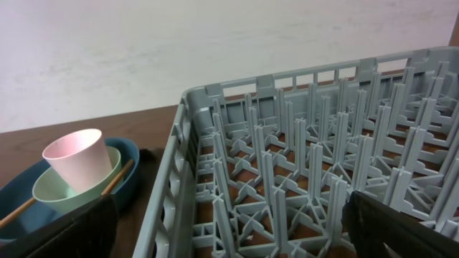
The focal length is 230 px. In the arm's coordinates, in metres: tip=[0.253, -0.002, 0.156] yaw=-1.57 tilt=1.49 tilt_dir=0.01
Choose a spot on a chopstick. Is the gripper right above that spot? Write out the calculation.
Chopstick: pixel (13, 215)
Spot straight below the gripper: below the picture
Error right in the picture ≈ -0.288 m
Error up in the picture ≈ 0.128 m
Picture right, in the arm's axes = (cos(yaw), sin(yaw)) = (cos(-1.57), sin(-1.57)) = (0.001, -1.000)
Picture up, in the arm's axes = (-sin(yaw), cos(yaw)) = (1.000, 0.001)
Move = error right * picture right + error up * picture up = -0.288 * (0.001, -1.000) + 0.128 * (1.000, 0.001) = (0.128, 0.288) m
Goal = tip + move = (0.253, -0.002) + (0.128, 0.288) = (0.381, 0.286) m
Distance to move = sqrt(0.128^2 + 0.288^2) = 0.315 m
Lined up (within 0.02 m)? 0.315 >= 0.02, so no
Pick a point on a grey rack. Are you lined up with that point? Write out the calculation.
Grey rack: pixel (285, 147)
Spot straight below the gripper: below the picture
Error right in the picture ≈ 0.068 m
Error up in the picture ≈ 0.252 m
Picture right, in the arm's axes = (cos(yaw), sin(yaw)) = (cos(-1.57), sin(-1.57)) = (0.001, -1.000)
Picture up, in the arm's axes = (-sin(yaw), cos(yaw)) = (1.000, 0.001)
Move = error right * picture right + error up * picture up = 0.068 * (0.001, -1.000) + 0.252 * (1.000, 0.001) = (0.252, -0.068) m
Goal = tip + move = (0.253, -0.002) + (0.252, -0.068) = (0.505, -0.070) m
Distance to move = sqrt(0.252^2 + (-0.068)^2) = 0.261 m
Lined up (within 0.02 m)? 0.261 >= 0.02, so no
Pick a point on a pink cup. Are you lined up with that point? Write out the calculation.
Pink cup: pixel (75, 154)
Spot straight below the gripper: below the picture
Error right in the picture ≈ -0.215 m
Error up in the picture ≈ 0.181 m
Picture right, in the arm's axes = (cos(yaw), sin(yaw)) = (cos(-1.57), sin(-1.57)) = (0.001, -1.000)
Picture up, in the arm's axes = (-sin(yaw), cos(yaw)) = (1.000, 0.001)
Move = error right * picture right + error up * picture up = -0.215 * (0.001, -1.000) + 0.181 * (1.000, 0.001) = (0.181, 0.215) m
Goal = tip + move = (0.253, -0.002) + (0.181, 0.215) = (0.434, 0.213) m
Distance to move = sqrt(0.181^2 + 0.215^2) = 0.281 m
Lined up (within 0.02 m)? 0.281 >= 0.02, so no
